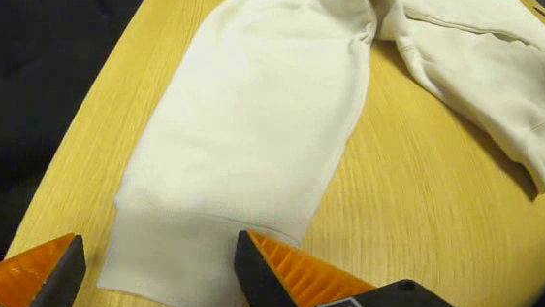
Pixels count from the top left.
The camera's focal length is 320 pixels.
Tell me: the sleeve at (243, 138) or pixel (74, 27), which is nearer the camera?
sleeve at (243, 138)
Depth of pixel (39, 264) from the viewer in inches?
3.5
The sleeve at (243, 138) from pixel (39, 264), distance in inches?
5.6
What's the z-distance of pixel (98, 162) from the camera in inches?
6.9
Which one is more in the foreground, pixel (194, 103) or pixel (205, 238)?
pixel (205, 238)
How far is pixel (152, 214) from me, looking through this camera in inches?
6.2
